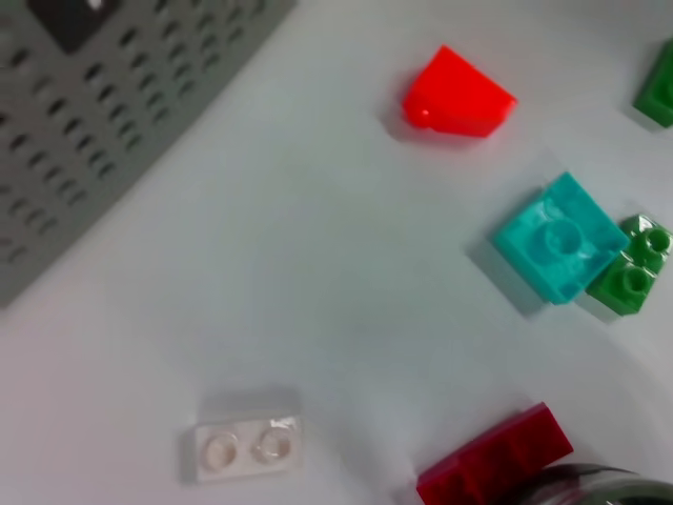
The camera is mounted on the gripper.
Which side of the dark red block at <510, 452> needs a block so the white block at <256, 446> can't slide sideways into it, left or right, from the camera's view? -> left
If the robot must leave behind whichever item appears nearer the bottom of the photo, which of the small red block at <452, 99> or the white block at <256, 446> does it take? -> the small red block
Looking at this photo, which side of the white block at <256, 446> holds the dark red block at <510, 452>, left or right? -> right
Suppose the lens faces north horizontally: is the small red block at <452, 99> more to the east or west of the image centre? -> east
